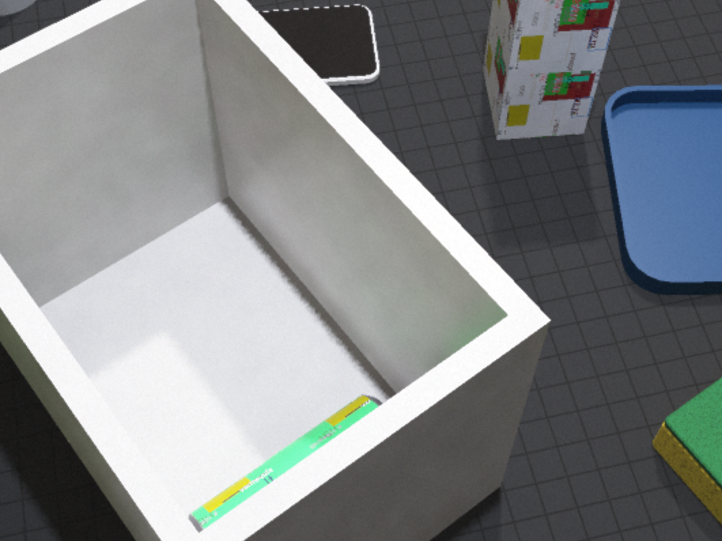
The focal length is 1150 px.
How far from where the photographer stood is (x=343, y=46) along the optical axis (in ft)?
2.966

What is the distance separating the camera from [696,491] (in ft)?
2.355

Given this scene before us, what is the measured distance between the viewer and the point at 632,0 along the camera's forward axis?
943 mm

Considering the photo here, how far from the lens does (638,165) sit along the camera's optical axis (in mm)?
853

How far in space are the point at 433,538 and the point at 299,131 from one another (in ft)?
0.867

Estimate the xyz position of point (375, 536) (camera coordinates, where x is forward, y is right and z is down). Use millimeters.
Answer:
(618, 8, 143)

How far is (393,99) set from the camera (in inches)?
34.94

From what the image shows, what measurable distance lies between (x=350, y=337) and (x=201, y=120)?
0.570ft

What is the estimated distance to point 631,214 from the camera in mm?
830

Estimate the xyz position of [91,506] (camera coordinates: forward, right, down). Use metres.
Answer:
(0.720, -0.166, 0.146)

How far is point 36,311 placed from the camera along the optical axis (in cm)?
54.0

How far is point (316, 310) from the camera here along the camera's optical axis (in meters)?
0.788

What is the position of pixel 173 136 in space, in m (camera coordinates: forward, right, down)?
(0.745, -0.121, -0.086)

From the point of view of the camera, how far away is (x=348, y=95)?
889 mm
